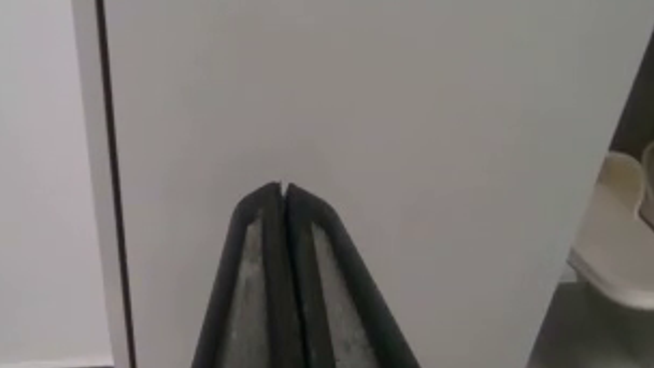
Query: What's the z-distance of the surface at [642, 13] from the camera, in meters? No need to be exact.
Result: 0.29 meters
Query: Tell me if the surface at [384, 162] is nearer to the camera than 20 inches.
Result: Yes
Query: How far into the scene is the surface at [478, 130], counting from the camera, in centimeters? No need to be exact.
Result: 30 centimeters
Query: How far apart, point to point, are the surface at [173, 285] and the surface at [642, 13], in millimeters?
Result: 214 millimeters
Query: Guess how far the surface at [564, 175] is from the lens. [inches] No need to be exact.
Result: 13 inches
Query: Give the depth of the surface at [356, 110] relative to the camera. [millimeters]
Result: 283 millimeters
